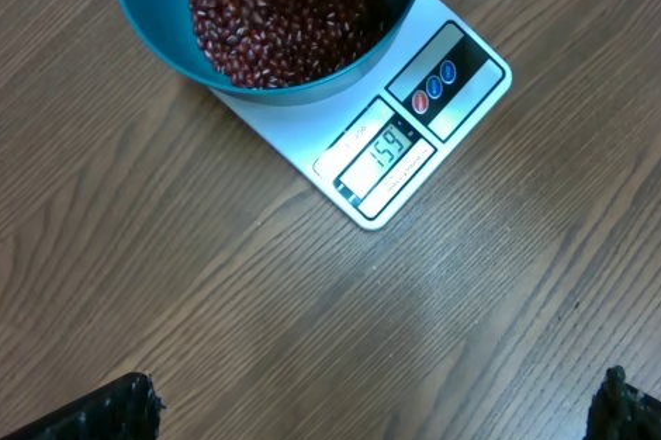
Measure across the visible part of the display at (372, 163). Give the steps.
Physical span ≈ 5.3 cm
Opposite edges: (349, 189), (401, 132)
Span in pixels = √((401 - 349)² + (189 - 132)²) = 77 px
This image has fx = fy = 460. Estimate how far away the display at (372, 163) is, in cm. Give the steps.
Distance from the camera = focal length · physical span / span in pixels = 460 · 5.3 / 77 = 31.7 cm
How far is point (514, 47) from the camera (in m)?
0.335
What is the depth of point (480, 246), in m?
0.323
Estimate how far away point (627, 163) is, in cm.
32.7
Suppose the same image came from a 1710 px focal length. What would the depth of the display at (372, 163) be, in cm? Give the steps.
Distance from the camera = focal length · physical span / span in pixels = 1710 · 5.3 / 77 = 117.7 cm
